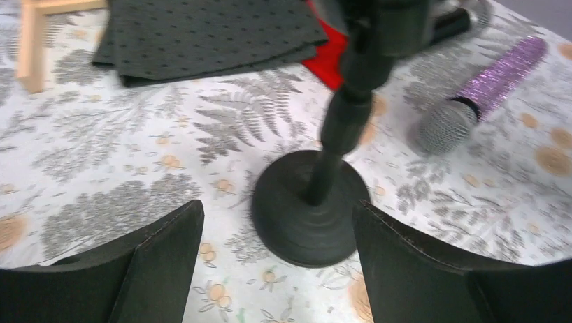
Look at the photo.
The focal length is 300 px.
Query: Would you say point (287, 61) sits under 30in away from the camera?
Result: Yep
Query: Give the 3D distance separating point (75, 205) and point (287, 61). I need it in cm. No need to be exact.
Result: 26cm
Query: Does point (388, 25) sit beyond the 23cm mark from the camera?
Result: Nope
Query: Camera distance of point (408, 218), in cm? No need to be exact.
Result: 28cm
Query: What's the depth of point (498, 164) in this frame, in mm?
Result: 319mm
